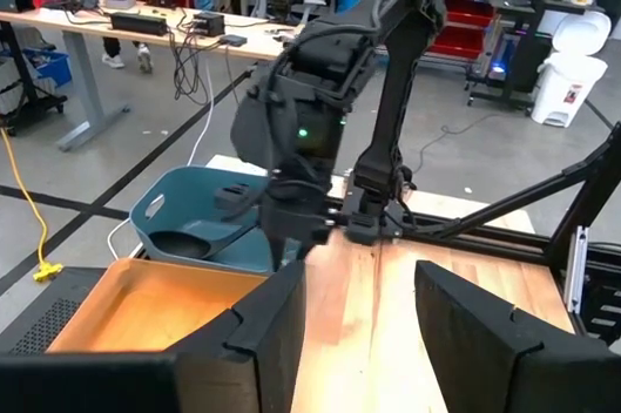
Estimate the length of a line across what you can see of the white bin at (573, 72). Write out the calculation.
True size ~ 61.0 cm
Edge pixels: (563, 126), (576, 56)
Size in pixels = sqrt((576 - 563)**2 + (126 - 56)**2) = 71 px
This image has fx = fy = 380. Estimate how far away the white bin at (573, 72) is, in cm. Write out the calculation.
Depth = focal length * true size / size in pixels = 380 * 61.0 / 71 = 326.5 cm
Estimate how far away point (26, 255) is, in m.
1.745
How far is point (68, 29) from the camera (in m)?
1.924
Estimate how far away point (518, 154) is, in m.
3.081
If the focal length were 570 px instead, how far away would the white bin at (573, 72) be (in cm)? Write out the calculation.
Depth = focal length * true size / size in pixels = 570 * 61.0 / 71 = 489.7 cm
